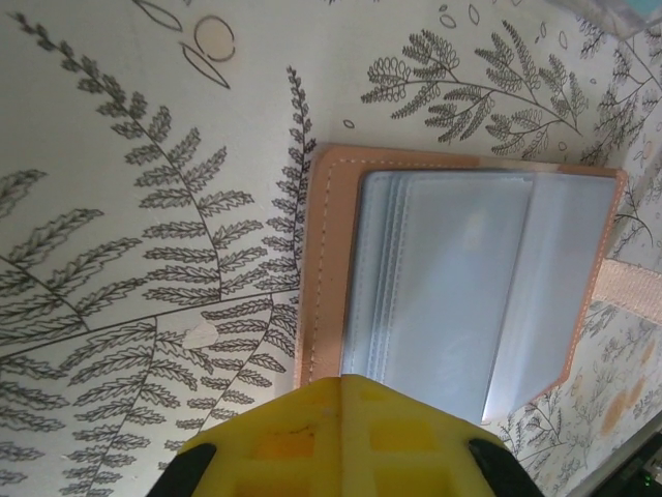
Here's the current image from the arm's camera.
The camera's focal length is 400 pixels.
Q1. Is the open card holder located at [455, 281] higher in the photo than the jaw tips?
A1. yes

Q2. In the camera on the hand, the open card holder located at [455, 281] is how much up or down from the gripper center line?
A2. up by 1.4 cm

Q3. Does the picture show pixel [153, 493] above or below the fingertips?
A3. below

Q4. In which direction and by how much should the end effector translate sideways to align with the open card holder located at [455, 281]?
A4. right by 3.2 cm

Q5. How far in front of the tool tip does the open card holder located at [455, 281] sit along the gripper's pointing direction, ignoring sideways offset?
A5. 2.8 cm

